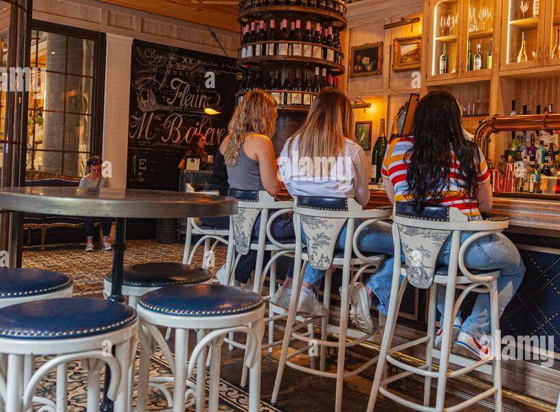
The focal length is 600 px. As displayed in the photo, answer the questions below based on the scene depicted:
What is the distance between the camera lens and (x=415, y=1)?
22.5ft

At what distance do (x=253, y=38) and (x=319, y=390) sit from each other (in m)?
2.86

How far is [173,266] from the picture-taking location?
2.36 meters

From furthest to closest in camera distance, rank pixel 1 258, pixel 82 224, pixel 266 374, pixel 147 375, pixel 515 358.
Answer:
pixel 82 224, pixel 1 258, pixel 266 374, pixel 515 358, pixel 147 375

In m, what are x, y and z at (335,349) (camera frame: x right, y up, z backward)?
(0.34, -0.86, -3.56)

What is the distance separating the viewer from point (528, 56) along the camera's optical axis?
538 cm

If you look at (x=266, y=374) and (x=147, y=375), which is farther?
(x=266, y=374)

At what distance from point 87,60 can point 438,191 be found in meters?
7.59

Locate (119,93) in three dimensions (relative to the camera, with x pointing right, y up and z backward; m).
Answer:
(-2.39, 1.69, -9.08)

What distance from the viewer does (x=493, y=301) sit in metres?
2.38

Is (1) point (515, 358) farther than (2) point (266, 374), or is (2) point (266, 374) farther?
(2) point (266, 374)

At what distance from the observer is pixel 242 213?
10.5 feet

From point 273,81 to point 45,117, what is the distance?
495cm

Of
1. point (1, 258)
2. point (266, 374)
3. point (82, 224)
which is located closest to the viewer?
point (266, 374)

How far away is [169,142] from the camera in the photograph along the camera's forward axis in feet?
31.9

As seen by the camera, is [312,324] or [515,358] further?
[312,324]

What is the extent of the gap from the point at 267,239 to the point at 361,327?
27.2 inches

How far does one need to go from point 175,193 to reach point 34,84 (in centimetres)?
726

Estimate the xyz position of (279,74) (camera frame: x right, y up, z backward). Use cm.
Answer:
(0, 104, -475)

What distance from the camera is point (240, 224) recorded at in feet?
10.6

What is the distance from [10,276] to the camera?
82.7 inches

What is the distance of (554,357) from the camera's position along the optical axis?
2.68 m

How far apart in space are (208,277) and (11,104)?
300 cm
